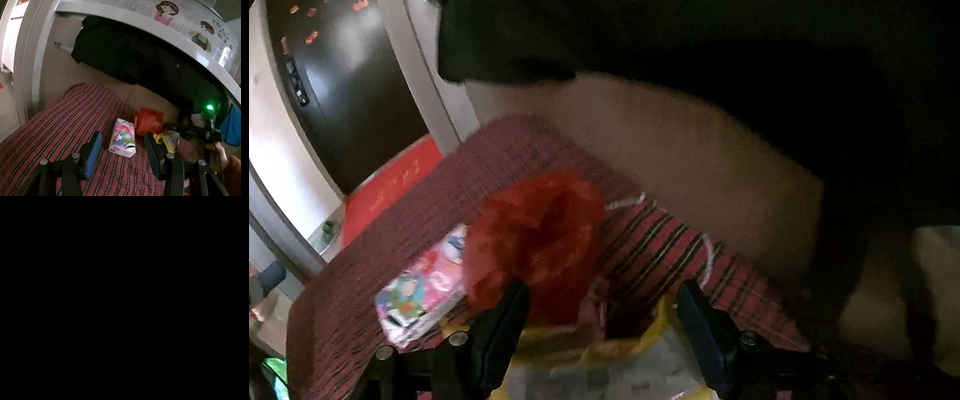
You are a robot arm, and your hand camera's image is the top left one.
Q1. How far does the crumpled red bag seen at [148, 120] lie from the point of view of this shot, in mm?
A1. 294

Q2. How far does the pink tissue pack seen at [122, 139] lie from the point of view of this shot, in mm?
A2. 231

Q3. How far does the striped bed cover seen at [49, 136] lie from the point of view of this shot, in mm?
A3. 183

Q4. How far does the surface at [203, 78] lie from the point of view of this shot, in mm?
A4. 325

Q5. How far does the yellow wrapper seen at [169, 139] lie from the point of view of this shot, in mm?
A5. 276

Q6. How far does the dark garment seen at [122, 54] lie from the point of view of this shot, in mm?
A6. 355

